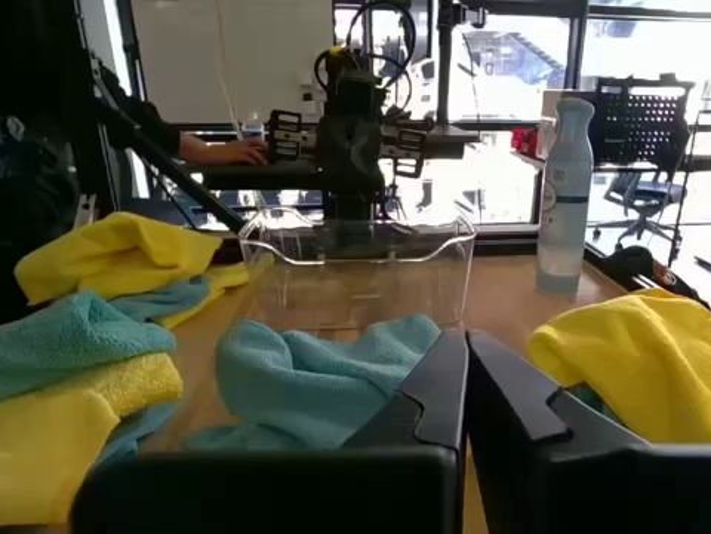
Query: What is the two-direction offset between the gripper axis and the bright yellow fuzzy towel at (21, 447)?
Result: You'd move 24.8cm to the left and 14.2cm down.
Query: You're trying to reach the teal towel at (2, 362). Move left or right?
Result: Easy: left.
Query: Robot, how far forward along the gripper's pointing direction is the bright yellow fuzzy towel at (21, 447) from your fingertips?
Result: 13.0cm more.
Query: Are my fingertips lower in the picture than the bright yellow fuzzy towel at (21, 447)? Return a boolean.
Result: False.
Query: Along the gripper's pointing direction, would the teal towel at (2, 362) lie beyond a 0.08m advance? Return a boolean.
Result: true
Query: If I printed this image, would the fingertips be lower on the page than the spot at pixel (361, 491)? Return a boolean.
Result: False.
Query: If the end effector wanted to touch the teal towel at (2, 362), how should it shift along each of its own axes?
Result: It's 29.0cm to the left, 11.4cm down and 17.7cm forward in the gripper's frame.
